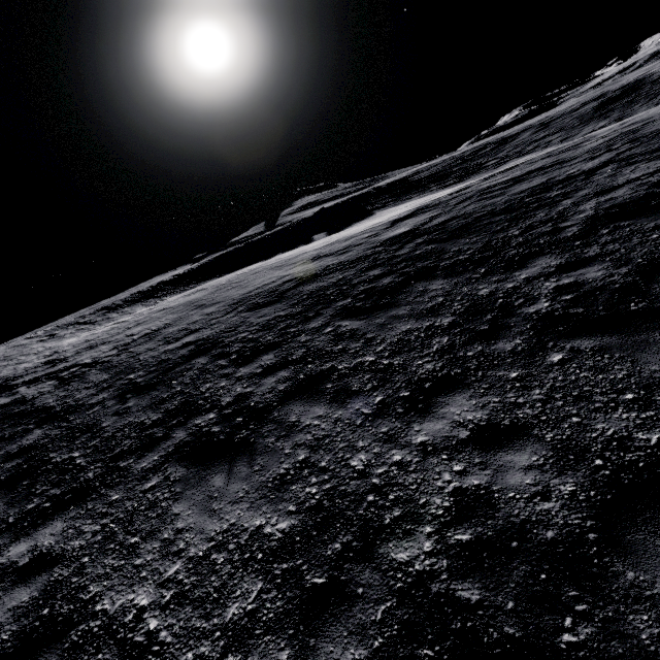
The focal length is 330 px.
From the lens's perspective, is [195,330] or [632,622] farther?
[195,330]

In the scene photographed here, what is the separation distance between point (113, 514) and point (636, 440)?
617cm

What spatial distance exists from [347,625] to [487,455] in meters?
1.98

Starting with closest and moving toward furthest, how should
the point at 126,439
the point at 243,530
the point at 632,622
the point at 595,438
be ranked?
the point at 632,622, the point at 595,438, the point at 243,530, the point at 126,439

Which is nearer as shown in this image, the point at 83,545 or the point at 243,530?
the point at 243,530

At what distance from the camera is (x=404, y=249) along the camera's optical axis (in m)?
10.2

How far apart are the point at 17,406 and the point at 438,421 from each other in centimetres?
1196

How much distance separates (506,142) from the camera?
3444cm

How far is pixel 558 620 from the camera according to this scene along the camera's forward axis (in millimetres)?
2223

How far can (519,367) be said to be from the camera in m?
4.30

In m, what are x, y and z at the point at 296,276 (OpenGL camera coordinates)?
(-1.21, 1.91, -11.88)

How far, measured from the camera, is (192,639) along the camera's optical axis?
2873 mm

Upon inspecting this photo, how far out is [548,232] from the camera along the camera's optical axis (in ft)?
24.4

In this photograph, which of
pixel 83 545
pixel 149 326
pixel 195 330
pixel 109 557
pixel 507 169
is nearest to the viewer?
pixel 109 557

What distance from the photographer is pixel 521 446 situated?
3.37 m

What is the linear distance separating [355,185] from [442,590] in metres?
75.8

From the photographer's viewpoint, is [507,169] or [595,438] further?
[507,169]

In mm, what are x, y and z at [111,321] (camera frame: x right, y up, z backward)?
(-13023, 523, -19703)

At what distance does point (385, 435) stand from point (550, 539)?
1.85m

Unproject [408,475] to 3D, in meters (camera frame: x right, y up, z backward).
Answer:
(0.84, -1.55, -3.51)

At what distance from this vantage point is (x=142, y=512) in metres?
4.39

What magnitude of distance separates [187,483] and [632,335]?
6.09 metres

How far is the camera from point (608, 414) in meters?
3.34
